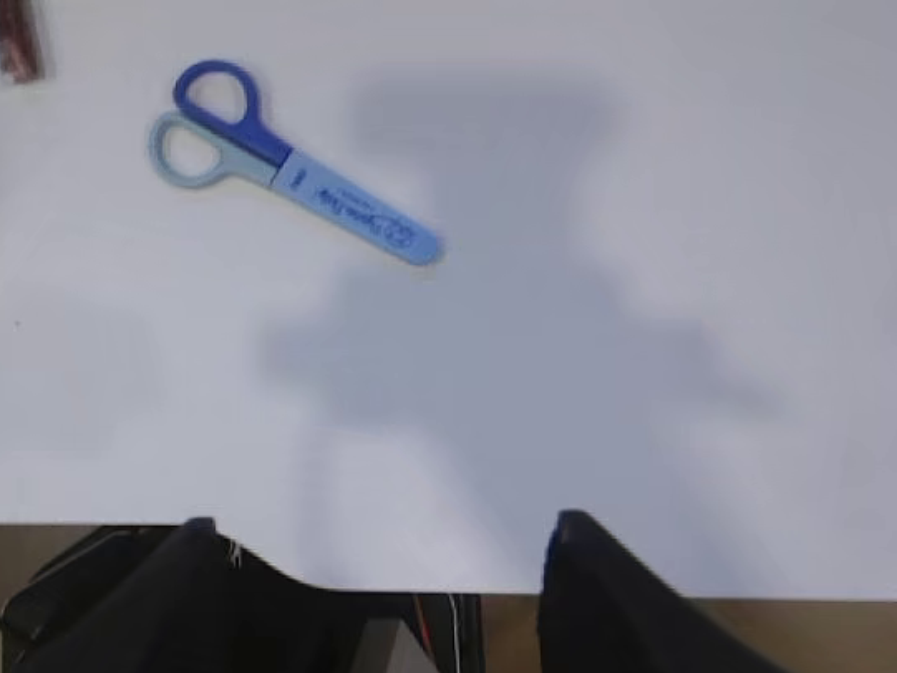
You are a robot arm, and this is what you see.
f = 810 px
**What planar nudge makes the fingers point straight at the blue scissors, in centimeters?**
Left 4.3 cm; up 1.6 cm.

**How far ahead of your fingertips is the blue scissors, counting only the way the gripper faces, in centimeters?**
22.5 cm.

